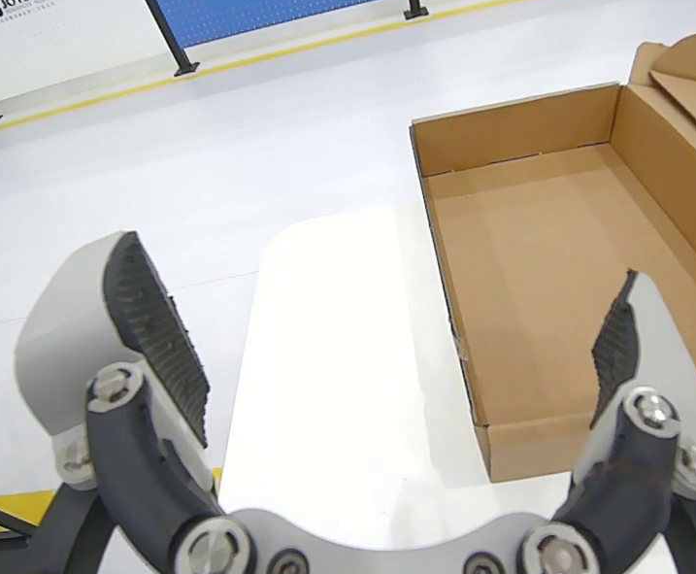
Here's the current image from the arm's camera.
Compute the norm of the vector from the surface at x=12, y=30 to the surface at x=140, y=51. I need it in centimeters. About 68.0 centimeters apart.
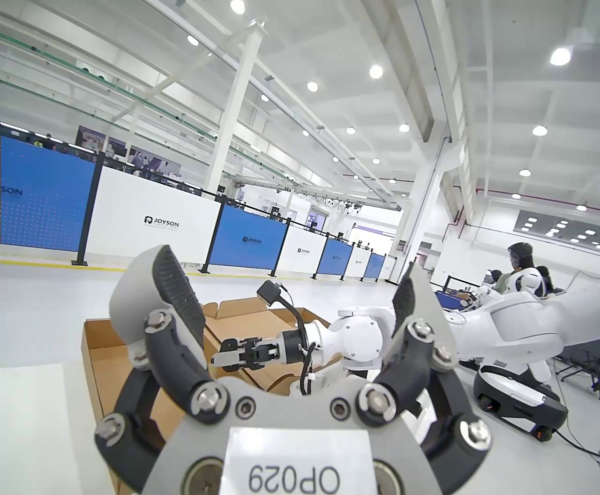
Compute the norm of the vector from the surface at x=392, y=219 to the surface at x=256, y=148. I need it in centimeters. About 476.8 centimeters apart.
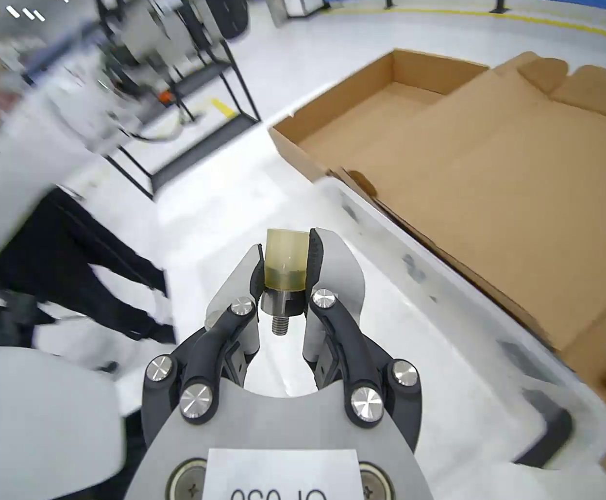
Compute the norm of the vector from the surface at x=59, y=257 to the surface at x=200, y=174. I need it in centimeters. About 38.3 centimeters apart.
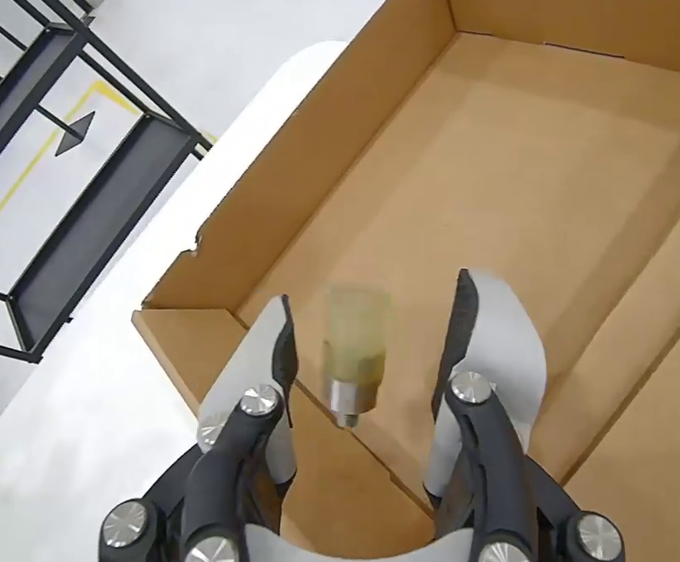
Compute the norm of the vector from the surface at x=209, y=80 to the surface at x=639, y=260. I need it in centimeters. About 216.8 centimeters apart.
